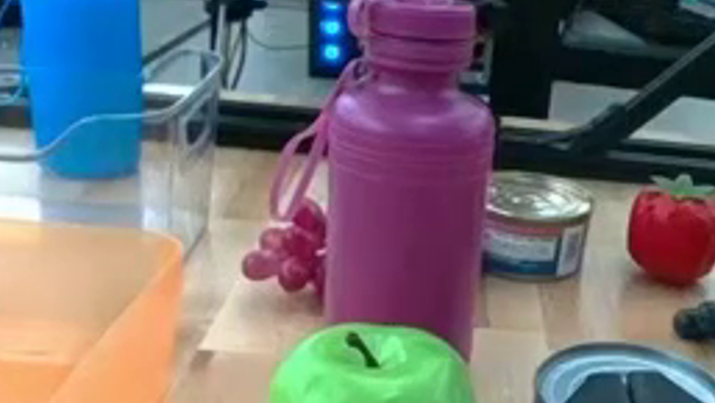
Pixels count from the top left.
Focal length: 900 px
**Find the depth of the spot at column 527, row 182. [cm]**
Roughly 60.4 cm

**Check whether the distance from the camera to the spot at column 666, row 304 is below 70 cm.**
Yes

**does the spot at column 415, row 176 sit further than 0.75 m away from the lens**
No

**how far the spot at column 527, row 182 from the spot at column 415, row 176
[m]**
Roughly 0.226 m

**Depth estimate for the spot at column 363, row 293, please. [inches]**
Roughly 16.6 in

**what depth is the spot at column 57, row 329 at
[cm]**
Roughly 44.6 cm

